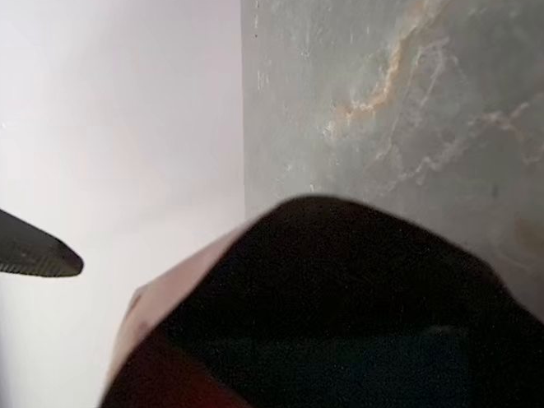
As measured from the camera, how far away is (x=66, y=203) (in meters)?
0.71

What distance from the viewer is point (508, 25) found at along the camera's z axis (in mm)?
112

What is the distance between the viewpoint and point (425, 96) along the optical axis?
0.502ft

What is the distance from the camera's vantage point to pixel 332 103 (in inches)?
10.05

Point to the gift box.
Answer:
(354, 389)

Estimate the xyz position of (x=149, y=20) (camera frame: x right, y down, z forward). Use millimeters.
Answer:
(-143, -201, 664)

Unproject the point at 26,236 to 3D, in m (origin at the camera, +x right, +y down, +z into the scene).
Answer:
(-0.067, 0.009, 0.152)

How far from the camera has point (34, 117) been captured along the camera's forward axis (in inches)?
26.94

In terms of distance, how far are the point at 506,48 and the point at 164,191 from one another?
0.63m

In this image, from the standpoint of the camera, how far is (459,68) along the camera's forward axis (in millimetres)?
133

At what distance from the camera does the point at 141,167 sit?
709mm

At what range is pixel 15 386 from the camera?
0.76 meters
